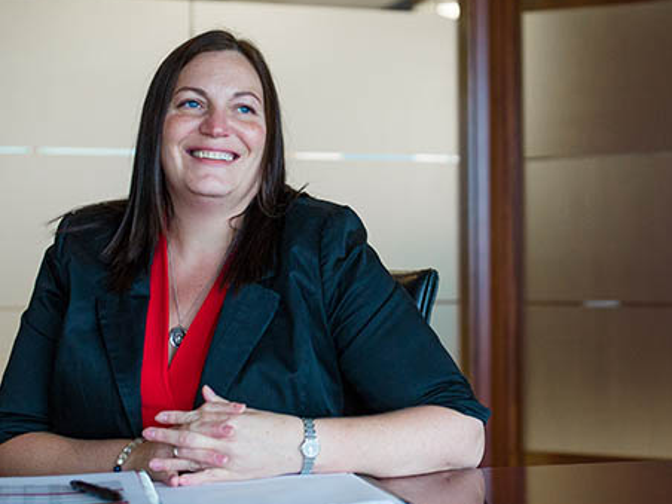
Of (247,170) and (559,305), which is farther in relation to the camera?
(559,305)

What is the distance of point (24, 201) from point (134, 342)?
96.4 inches

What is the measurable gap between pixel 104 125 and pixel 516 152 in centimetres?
151

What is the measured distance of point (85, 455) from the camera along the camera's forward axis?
68.2 inches

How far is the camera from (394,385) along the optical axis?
1.79 m

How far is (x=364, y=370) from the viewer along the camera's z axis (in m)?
1.83

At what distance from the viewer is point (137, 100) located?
13.9 feet

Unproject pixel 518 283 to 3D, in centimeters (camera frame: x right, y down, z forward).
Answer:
(70, 12, 443)

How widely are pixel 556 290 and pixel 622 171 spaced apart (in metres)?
0.52

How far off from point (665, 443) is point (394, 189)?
4.49 ft

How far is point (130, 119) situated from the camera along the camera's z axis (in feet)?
13.9

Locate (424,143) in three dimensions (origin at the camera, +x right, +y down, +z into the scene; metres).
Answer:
(0.33, -0.41, 4.37)

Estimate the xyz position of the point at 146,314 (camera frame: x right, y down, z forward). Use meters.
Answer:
(-0.30, 0.10, 1.90)

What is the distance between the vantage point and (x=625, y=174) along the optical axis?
425 centimetres

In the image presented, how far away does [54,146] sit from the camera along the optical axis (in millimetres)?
4180

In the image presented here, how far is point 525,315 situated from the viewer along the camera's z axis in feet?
14.6

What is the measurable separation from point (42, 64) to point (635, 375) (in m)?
2.39

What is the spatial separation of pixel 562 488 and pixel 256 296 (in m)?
0.64

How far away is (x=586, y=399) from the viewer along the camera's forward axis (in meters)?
4.36

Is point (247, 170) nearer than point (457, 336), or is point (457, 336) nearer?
point (247, 170)

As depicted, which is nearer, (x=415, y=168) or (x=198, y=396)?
(x=198, y=396)
